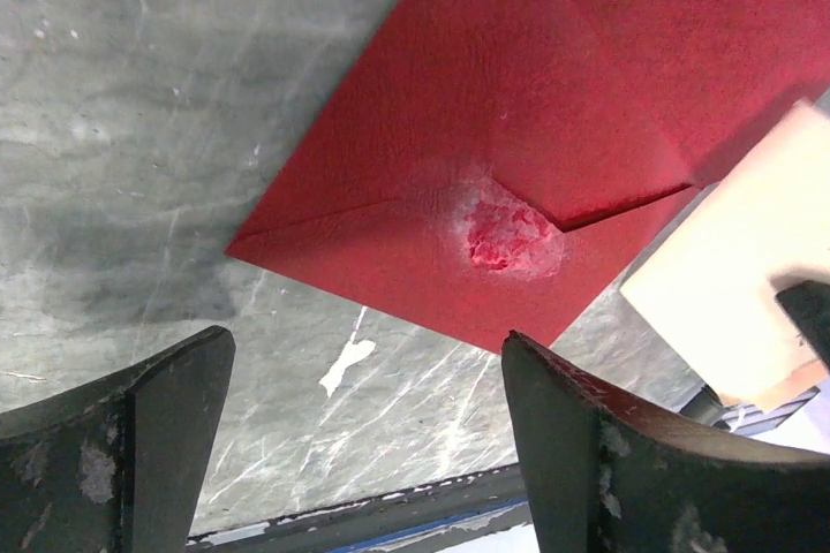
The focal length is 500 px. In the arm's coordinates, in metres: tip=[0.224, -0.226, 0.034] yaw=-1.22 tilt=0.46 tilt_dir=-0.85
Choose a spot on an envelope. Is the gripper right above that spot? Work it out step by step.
Envelope: at (490, 172)
Going straight down, the gripper lands at: (338, 288)
Offset right in the image ≈ 0.053 m
Offset up in the image ≈ 0.033 m
Image right, in the arm's axes = (cos(yaw), sin(yaw)) = (cos(-1.22), sin(-1.22)) = (0.344, -0.939)
Image up, in the arm's axes = (-sin(yaw), cos(yaw)) = (0.939, 0.344)
Move = offset right × image right + offset up × image up = 0.053 × (0.344, -0.939) + 0.033 × (0.939, 0.344) = (0.049, -0.038) m
New position = tip + move = (0.224, -0.226) + (0.049, -0.038) = (0.273, -0.264) m
Distance to move = √(0.049² + (-0.038)²) = 0.062 m
Lined up (within 0.02 m)? 0.062 ≥ 0.02, so no
